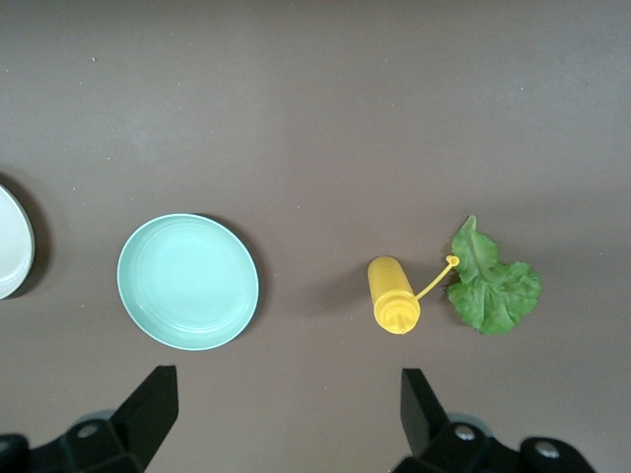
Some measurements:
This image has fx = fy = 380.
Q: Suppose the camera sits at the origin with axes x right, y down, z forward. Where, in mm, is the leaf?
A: (243, 75, 517)
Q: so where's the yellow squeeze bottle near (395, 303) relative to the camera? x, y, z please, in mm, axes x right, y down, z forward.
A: (79, 65, 385)
